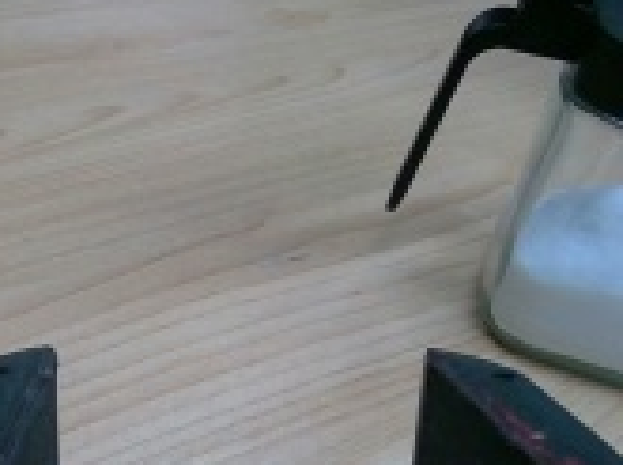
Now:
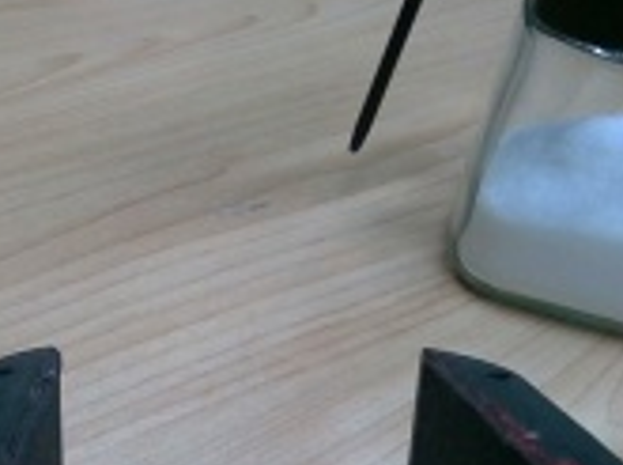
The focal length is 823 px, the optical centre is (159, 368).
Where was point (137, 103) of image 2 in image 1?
[177, 156]
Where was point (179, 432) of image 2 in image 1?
out of view
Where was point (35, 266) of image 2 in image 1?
[87, 308]
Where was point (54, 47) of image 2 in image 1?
[96, 99]
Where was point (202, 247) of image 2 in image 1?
[244, 295]
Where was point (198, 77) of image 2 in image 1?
[234, 133]
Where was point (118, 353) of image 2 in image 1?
[170, 394]
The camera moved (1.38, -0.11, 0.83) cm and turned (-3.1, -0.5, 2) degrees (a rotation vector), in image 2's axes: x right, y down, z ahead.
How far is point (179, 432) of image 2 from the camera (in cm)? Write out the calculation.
In image 1: out of view, so can't triangulate
Estimated depth ≈ 17.3 cm
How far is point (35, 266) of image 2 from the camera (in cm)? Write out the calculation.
In image 1: (87, 308)
Lens distortion: small
Corrected for the turn = (87, 308) rotated by (3.1, 0.5, -2) degrees = (91, 266)
Shift in x = 91 - 35 = 56 px
Pixels from centre = 91 - 159 = -68 px
Depth = (focal length * move right - pixels from centre * move ahead) / shift = (823 * 1.38 - (-68) * 0.83) / 56 = (1135.74 - (-56.44)) / 56 = 1192.18 / 56 = 21.3 cm
